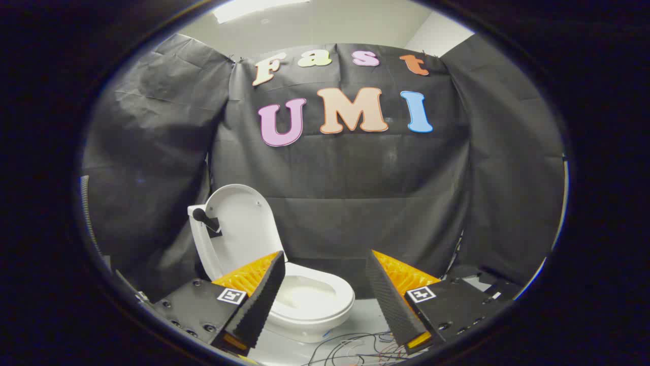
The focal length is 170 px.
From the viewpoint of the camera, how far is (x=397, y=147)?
0.757 meters

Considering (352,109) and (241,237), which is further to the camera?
(352,109)

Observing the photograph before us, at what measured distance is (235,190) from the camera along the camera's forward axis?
0.559 metres

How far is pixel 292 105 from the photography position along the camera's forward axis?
789 mm

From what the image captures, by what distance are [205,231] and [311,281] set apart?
0.387 meters

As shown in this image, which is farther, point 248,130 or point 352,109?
point 248,130

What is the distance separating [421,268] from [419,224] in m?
0.339

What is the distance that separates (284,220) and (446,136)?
41.58 inches

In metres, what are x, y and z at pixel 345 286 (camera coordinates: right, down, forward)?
(0.048, 0.332, 0.419)

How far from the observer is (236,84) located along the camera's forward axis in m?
0.801

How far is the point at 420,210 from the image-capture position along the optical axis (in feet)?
2.558

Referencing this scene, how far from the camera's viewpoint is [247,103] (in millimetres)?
834

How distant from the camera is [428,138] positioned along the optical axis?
2.415 ft

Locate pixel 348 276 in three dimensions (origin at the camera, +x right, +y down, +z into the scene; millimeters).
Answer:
(112, 563, 823)

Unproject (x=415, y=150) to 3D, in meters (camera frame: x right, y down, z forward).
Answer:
(0.442, -0.229, 0.752)

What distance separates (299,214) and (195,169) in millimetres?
686

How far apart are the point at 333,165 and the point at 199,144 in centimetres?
80.7

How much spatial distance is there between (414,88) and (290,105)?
73.8cm

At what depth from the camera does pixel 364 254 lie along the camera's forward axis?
815 millimetres

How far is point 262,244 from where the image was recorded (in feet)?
2.079

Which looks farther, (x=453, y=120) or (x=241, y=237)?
(x=453, y=120)
